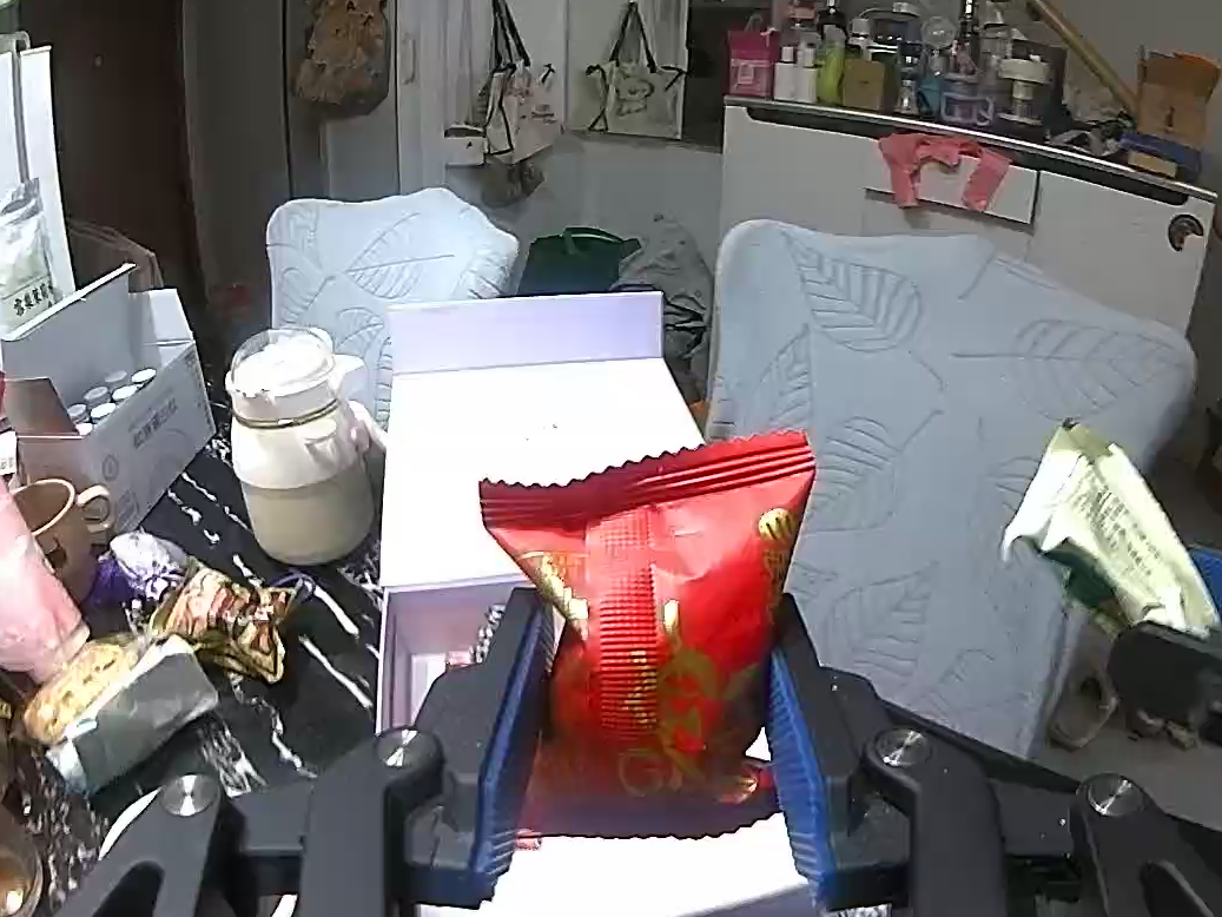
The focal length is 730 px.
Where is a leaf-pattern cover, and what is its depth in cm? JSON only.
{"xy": [866, 309], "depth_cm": 62.8}
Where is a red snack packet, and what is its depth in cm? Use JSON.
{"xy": [662, 559], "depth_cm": 10.1}
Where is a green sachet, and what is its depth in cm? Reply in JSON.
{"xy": [1089, 510], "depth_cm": 13.3}
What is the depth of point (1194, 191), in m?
1.074
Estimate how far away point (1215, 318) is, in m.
1.868
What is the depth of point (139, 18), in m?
2.499
